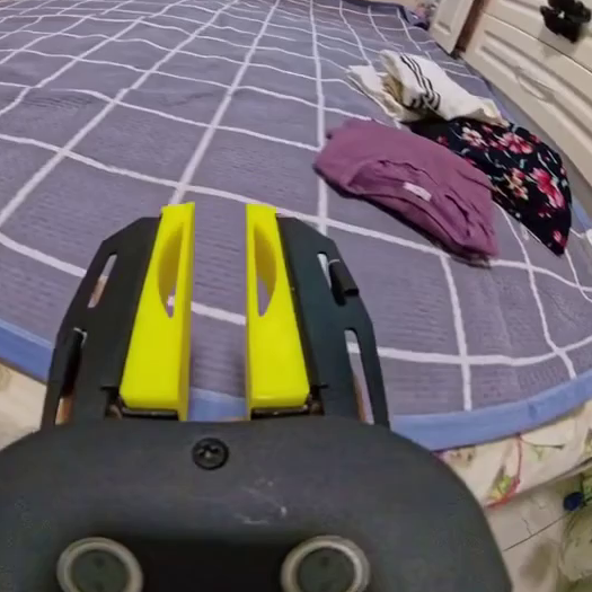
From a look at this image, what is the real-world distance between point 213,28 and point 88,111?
629 millimetres

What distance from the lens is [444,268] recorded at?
0.420 m

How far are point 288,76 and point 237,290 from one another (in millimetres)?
575

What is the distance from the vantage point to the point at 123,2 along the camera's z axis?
711 millimetres

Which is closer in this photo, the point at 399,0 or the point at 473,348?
the point at 473,348

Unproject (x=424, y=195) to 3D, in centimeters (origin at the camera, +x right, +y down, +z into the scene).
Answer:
(18.5, -13.0, 42.0)

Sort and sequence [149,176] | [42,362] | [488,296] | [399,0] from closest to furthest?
1. [42,362]
2. [149,176]
3. [488,296]
4. [399,0]

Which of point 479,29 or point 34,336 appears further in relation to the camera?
point 479,29

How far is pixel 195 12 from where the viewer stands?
0.764 metres

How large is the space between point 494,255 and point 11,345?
0.592 m

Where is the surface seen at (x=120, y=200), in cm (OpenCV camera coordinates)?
(-20.0, -10.3, 31.3)

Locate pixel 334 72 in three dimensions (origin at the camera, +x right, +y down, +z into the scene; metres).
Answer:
(0.125, -0.561, 0.691)

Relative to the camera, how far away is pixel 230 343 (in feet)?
0.932

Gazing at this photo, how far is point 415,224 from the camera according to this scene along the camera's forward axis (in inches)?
17.58

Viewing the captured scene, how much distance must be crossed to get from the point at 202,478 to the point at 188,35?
97.8cm

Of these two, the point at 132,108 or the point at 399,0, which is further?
the point at 399,0

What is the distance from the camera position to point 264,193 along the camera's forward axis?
0.392 meters

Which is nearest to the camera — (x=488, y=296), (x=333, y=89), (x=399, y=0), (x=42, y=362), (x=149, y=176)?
(x=42, y=362)

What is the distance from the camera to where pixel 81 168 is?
1.038 ft

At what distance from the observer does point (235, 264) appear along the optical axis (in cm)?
32.7

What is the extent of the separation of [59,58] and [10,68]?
4.58 inches

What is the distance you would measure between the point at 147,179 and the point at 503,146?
74.9 cm

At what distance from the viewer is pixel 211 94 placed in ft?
1.599
